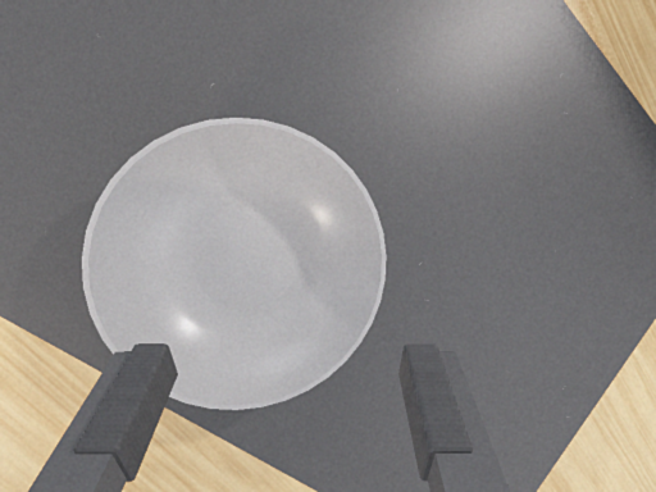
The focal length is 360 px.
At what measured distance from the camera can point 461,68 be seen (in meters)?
0.278

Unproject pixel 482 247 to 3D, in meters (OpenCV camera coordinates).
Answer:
(0.129, 0.002, 0.302)

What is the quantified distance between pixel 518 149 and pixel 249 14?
230 mm

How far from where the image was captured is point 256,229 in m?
0.250

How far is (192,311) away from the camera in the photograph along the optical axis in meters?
0.243

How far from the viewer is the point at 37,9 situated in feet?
0.686

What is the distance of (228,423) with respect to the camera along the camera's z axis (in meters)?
0.265

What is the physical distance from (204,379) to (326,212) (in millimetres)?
133

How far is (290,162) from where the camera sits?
0.754ft

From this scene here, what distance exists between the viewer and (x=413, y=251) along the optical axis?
0.286 metres

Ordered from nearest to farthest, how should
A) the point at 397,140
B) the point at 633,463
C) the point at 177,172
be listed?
the point at 177,172
the point at 397,140
the point at 633,463

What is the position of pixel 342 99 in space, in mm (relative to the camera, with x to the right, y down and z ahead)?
(11, -105, 259)

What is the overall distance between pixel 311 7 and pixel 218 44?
0.227ft

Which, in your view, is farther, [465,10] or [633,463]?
[633,463]

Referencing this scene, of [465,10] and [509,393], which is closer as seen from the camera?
[465,10]

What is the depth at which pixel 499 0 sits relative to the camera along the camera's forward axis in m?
0.280

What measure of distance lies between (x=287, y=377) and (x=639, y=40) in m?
0.411
